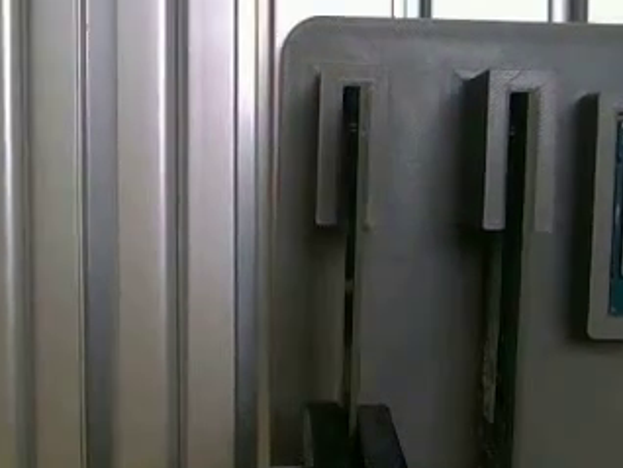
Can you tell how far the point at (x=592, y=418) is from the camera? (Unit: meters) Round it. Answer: 0.19m
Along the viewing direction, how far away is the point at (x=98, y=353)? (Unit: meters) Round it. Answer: 0.20m
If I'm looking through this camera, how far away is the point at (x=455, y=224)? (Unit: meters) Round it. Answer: 0.19m
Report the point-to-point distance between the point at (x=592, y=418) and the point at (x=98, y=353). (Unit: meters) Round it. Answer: 0.13m
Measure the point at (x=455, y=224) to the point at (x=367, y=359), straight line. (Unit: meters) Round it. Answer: 0.04m
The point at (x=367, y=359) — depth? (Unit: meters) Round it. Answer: 0.19m
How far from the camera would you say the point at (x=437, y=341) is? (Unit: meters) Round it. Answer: 0.19m
